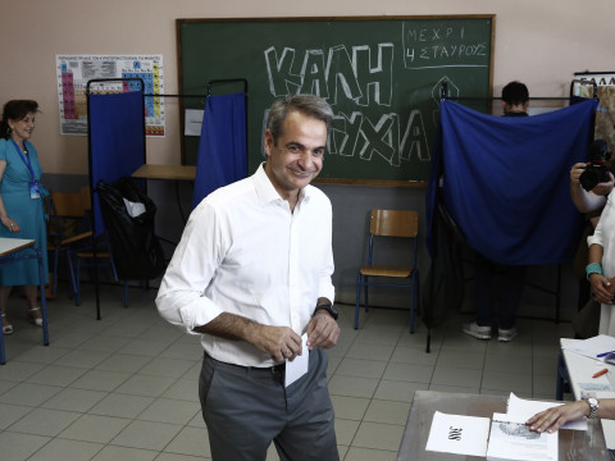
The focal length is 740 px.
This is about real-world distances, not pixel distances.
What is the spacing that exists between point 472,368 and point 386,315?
1070 millimetres

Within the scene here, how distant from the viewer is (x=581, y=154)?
4471 millimetres

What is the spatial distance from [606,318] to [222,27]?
3450 mm

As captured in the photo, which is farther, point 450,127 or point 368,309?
point 368,309

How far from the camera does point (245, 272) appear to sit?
6.48 feet

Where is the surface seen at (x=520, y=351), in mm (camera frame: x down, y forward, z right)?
(759, 4643, 1338)

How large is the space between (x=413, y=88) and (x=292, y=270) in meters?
3.37

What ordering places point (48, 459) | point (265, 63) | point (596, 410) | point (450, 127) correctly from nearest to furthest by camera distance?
1. point (596, 410)
2. point (48, 459)
3. point (450, 127)
4. point (265, 63)

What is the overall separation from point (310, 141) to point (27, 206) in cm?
362

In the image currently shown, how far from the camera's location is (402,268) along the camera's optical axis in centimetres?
521

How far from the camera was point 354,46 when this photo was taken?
5.19 m

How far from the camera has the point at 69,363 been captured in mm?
4500

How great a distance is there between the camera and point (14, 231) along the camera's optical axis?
4.86 meters

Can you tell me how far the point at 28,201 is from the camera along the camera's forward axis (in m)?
4.99

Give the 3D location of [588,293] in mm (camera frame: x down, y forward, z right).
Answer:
(381, 4440, 1688)

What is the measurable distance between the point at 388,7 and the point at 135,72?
2.00m

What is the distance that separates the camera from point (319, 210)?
2170 millimetres

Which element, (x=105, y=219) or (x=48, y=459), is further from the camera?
(x=105, y=219)

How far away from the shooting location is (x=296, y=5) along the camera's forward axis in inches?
207

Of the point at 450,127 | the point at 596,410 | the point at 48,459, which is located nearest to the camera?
the point at 596,410

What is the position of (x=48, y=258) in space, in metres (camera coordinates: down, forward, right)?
(0.21, 5.69, -1.98)

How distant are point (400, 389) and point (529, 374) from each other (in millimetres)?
796

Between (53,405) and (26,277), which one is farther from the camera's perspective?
(26,277)
